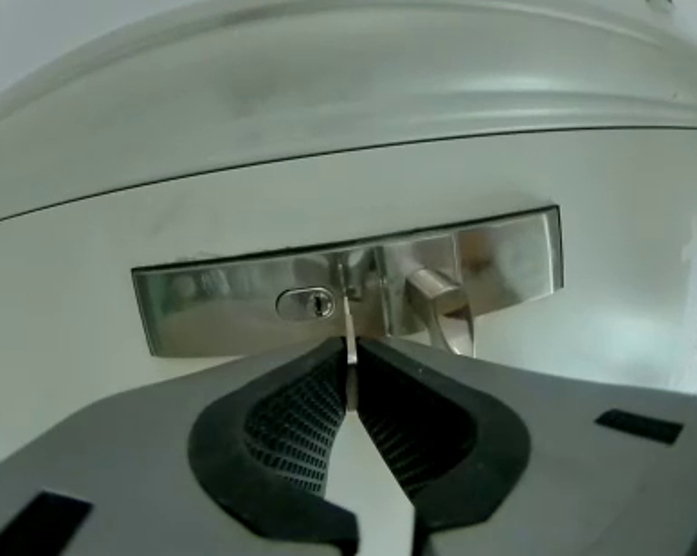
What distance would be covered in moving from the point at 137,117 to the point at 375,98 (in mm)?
163

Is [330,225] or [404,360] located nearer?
[404,360]

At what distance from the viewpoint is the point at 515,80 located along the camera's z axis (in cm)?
14.4

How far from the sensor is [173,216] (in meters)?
0.160

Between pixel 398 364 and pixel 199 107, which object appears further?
pixel 199 107

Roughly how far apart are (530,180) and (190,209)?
0.244 metres

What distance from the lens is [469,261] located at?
7.09 inches

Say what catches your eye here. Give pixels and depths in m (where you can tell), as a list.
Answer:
- brushed-metal lock plate [206, 306]: 0.175 m
- lever handle [438, 303]: 0.131 m
- white door [60, 312]
- thin silver key [348, 335]
- oval keyhole [307, 303]: 0.177 m

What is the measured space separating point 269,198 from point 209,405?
0.415 feet

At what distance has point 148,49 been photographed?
0.382 feet

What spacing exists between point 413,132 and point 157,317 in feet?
0.724

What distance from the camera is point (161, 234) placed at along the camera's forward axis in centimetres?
16.2

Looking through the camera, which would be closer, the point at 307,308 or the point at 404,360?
the point at 404,360

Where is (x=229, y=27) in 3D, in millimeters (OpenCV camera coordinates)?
(-79, -157, 119)

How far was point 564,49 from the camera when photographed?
13.1 cm

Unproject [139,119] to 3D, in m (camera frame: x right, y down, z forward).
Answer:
(-0.143, -0.099, 0.135)

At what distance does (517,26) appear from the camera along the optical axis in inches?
4.89

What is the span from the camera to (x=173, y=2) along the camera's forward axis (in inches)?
4.25
